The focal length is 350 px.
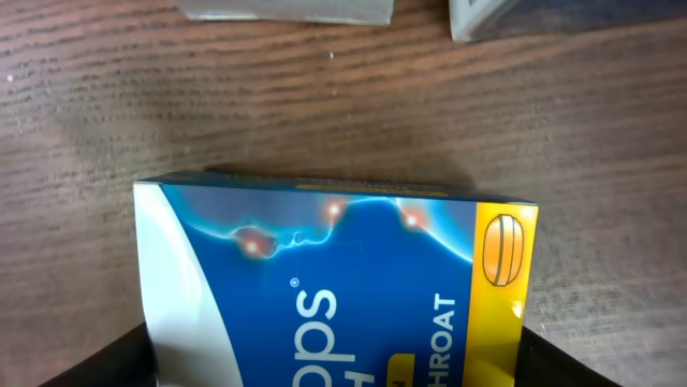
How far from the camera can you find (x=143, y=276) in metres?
0.066

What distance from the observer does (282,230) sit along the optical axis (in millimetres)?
65

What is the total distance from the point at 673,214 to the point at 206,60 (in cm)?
13.5

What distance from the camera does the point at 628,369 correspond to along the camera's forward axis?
10.3cm

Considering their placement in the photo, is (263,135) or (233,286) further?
(263,135)

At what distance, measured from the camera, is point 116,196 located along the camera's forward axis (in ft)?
0.322

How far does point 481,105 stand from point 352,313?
0.211 ft

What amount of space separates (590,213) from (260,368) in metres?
0.095

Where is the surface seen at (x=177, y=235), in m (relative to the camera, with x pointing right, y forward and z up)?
(-0.030, 0.065, -0.008)

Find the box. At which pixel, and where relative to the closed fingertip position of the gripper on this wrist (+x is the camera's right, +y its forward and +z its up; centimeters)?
(344, 268), offset (0.1, -3.0, 2.1)

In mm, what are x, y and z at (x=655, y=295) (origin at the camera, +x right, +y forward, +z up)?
(91, 100, -30)

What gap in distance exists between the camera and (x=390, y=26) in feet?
0.298

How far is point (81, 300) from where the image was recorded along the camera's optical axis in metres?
0.103

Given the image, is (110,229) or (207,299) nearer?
(207,299)

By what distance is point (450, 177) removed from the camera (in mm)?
96

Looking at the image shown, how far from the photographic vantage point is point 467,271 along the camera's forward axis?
66 mm
